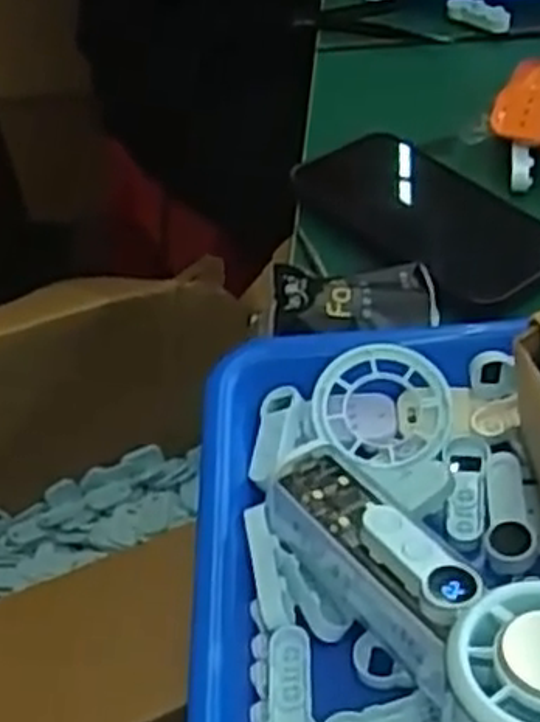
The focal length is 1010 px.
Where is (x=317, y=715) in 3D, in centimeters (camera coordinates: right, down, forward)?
(1.6, 11.9, 34.0)

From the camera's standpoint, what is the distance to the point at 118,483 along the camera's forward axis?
918 mm

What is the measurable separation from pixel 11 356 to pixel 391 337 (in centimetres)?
45.8

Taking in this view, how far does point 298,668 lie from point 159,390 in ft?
1.800

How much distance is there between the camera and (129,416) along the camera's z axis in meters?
0.899

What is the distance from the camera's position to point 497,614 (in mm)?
292

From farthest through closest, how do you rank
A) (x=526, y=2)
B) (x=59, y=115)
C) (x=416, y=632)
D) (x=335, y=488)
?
(x=59, y=115)
(x=526, y=2)
(x=335, y=488)
(x=416, y=632)

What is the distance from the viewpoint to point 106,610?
0.635 metres

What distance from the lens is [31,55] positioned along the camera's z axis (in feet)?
3.826

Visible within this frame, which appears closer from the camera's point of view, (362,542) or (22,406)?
(362,542)

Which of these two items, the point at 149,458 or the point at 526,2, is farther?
the point at 149,458

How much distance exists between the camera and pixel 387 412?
0.425m

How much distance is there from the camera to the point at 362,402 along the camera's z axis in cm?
43.0

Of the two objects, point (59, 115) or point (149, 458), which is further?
point (59, 115)

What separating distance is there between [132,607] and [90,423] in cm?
28.9

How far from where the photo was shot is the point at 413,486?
1.263 ft

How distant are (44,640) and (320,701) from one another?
1.063 feet

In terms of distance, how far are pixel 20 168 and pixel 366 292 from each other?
1122 millimetres

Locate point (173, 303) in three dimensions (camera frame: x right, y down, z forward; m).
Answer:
(-0.078, -0.046, 0.825)

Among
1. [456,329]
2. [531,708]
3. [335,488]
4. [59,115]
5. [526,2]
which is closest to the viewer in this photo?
[531,708]

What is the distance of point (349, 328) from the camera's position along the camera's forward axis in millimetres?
439

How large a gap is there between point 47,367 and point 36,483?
0.129m

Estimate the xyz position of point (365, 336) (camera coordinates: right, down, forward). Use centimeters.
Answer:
(4.1, -1.0, 43.1)
